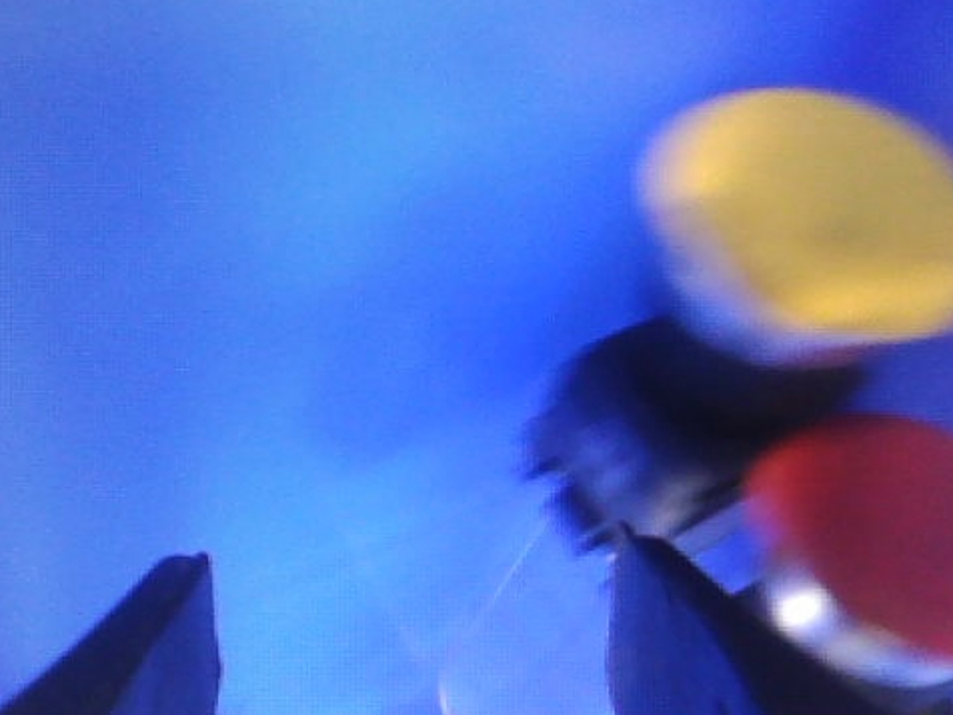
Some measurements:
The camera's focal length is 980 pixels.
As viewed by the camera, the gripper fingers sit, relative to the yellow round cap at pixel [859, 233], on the left.
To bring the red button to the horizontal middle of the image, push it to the left.
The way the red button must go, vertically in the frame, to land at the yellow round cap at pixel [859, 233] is up.
